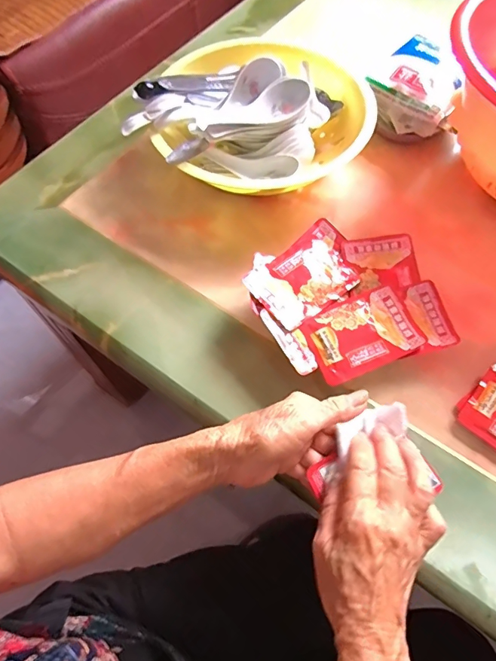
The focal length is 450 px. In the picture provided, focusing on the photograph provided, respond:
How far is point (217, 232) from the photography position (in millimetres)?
506

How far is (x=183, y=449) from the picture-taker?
1.042 feet

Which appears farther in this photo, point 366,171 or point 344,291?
point 366,171

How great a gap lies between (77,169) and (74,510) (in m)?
0.420

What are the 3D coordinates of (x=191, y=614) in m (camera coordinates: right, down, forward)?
(-0.056, 0.285, 0.448)

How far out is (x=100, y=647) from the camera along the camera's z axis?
0.330 meters

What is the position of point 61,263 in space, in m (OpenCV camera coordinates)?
(-0.205, -0.074, 0.492)

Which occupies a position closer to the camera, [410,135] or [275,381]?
[275,381]

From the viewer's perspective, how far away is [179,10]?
1019 millimetres

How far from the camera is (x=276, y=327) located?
40.7 cm

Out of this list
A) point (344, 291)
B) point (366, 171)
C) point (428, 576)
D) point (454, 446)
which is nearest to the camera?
point (428, 576)

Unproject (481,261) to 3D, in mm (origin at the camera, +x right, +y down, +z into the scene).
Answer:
(251, -74, 481)

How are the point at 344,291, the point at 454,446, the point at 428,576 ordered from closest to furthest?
the point at 428,576, the point at 454,446, the point at 344,291

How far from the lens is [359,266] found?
44.9 centimetres

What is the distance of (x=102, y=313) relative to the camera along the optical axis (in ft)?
1.512

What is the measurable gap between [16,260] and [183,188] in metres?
0.207

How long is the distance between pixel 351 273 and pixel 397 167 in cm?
19.5

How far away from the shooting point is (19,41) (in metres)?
0.835

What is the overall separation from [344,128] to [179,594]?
1.830ft

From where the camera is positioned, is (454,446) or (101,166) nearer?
(454,446)

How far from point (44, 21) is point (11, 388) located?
0.754 meters

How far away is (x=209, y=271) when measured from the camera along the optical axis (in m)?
0.480

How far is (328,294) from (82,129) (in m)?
0.410
